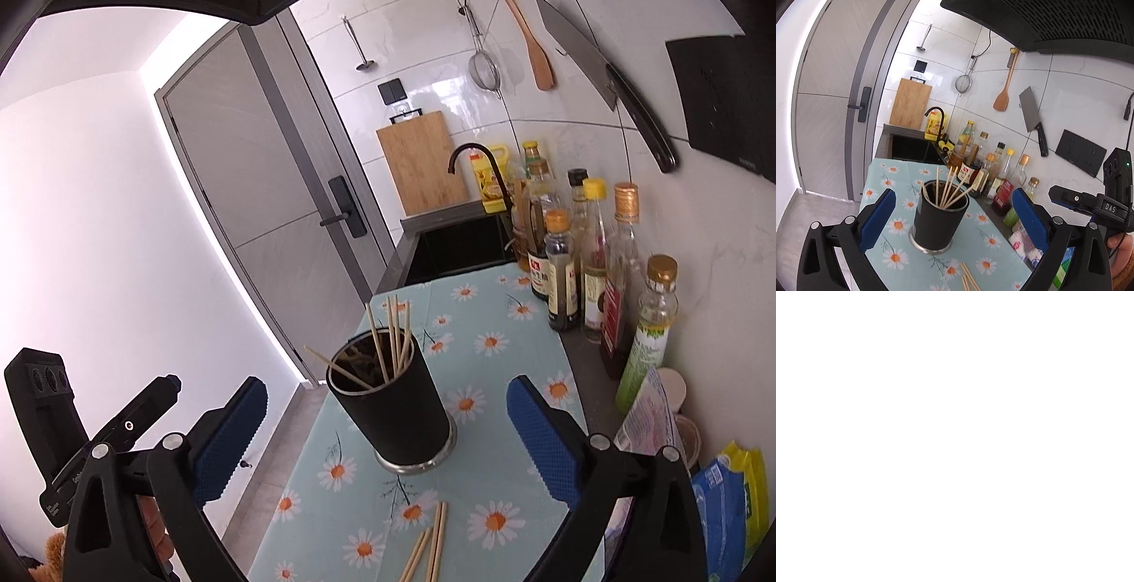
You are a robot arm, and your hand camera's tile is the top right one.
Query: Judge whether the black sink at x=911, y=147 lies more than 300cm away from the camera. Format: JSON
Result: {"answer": false}
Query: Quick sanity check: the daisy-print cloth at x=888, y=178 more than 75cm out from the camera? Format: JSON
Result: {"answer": false}
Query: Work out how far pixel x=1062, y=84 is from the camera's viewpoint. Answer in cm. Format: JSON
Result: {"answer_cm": 39.2}
